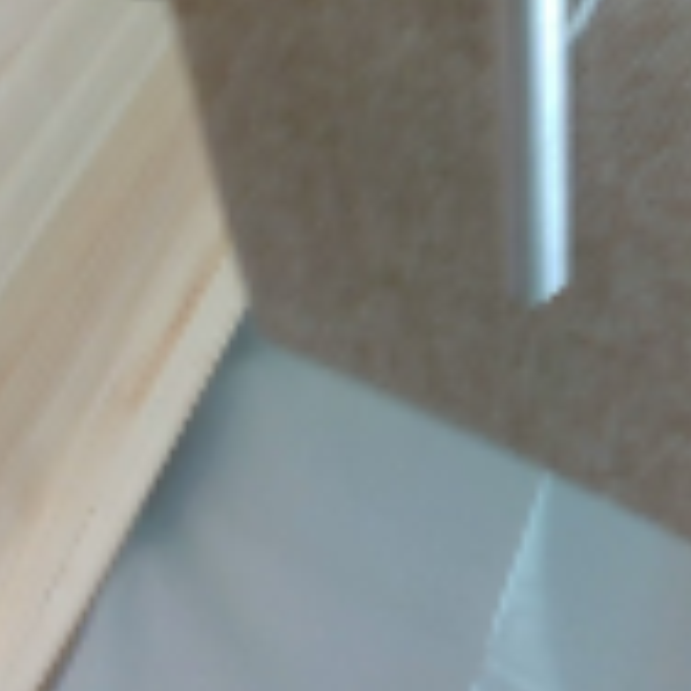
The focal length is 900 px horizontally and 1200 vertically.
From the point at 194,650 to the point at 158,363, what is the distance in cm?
14.8

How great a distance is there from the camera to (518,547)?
0.673m

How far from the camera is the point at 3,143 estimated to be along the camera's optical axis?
471 millimetres

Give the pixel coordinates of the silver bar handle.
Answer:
(547, 77)

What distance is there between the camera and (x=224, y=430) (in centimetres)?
70.9

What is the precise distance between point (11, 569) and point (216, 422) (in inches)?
7.89

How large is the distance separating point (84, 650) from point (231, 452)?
146 mm

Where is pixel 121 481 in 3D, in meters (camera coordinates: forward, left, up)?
(0.620, 0.149, -0.068)

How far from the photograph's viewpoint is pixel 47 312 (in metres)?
0.527

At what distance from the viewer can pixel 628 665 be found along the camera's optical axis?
2.126 feet

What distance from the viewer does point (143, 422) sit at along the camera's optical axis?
63.0 centimetres

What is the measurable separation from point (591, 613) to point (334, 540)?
7.61 inches

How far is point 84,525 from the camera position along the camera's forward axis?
595 millimetres

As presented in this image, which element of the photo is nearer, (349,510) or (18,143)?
(18,143)

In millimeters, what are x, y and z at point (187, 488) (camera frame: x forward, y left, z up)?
(685, 117, -80)

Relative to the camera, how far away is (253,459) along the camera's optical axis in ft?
2.292
